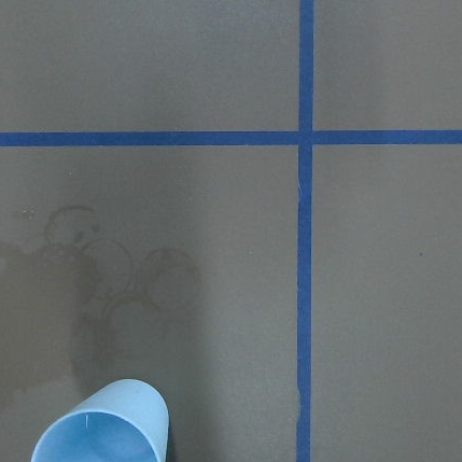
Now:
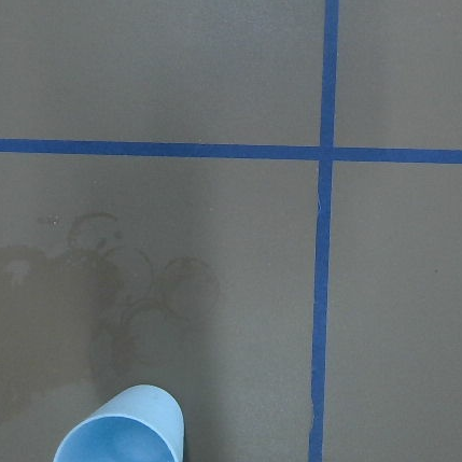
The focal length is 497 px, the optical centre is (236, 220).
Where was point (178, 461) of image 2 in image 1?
[159, 455]
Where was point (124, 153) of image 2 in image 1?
[99, 143]
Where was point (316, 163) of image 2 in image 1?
[295, 147]
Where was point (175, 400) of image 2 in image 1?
[158, 393]
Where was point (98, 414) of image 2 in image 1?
[76, 409]
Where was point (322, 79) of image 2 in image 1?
[299, 61]
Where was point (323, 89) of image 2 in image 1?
[301, 72]
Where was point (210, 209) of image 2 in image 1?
[189, 198]
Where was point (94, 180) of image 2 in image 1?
[69, 172]
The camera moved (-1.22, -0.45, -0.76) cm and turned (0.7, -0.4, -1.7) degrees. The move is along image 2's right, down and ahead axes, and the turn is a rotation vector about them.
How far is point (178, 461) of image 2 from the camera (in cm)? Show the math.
Same point in image 1: (159, 455)
Lens distortion: small
Corrected for the turn = (159, 455) rotated by (-0.7, 0.4, 1.7) degrees = (155, 460)
Parallax in x = 155 - 178 = -23 px
Pixels from centre = 155 - 236 = -81 px
Depth = (focal length * move right - pixels from centre * move ahead) / parallax = (497 * (-1.22) - (-81) * (-0.76)) / (-23) = (-606.34 - 61.56) / (-23) = -667.9 / (-23) = 29.0 cm
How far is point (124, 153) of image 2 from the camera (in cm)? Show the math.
Same point in image 1: (99, 143)
Lens distortion: small
Corrected for the turn = (99, 143) rotated by (-0.7, 0.4, 1.7) degrees = (105, 145)
Parallax in x = 105 - 124 = -19 px
Pixels from centre = 105 - 236 = -131 px
Depth = (focal length * move right - pixels from centre * move ahead) / parallax = (497 * (-1.22) - (-131) * (-0.76)) / (-19) = (-606.34 - 99.56) / (-19) = -705.9 / (-19) = 37.2 cm
